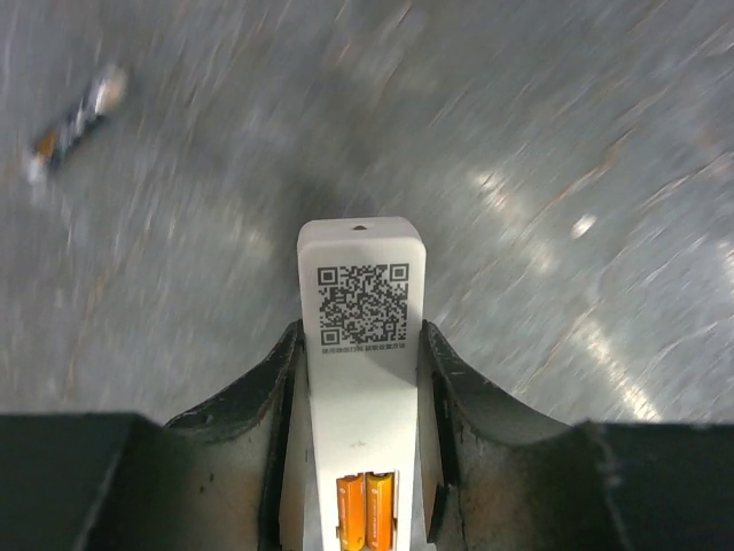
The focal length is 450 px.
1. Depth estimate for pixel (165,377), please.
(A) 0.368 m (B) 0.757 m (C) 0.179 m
C
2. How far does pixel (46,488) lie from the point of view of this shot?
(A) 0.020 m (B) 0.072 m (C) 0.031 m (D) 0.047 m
C
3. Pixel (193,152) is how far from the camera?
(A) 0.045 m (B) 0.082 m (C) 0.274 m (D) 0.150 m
D
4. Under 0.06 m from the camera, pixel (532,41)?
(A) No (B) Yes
A
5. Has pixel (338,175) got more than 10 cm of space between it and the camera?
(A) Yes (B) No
A
